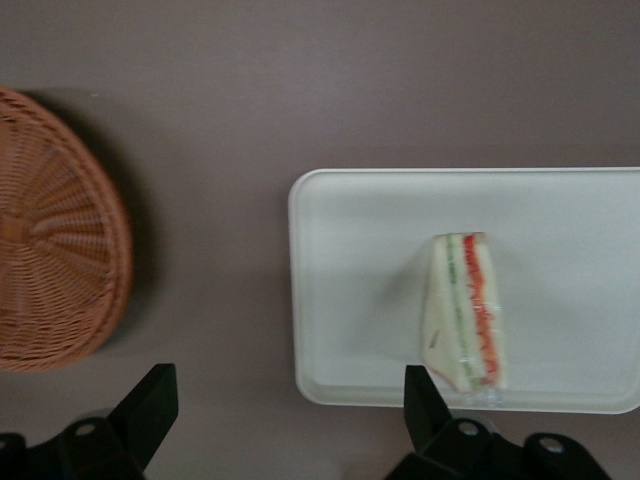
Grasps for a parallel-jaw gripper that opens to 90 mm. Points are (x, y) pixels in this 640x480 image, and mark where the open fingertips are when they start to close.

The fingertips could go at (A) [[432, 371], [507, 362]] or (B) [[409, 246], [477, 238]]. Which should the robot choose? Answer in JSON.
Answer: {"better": "A", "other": "slips"}

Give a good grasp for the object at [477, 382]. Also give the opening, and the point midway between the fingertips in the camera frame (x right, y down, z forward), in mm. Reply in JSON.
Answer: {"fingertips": [[422, 366], [522, 346]], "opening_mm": 87, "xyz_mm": [131, 98, 340]}

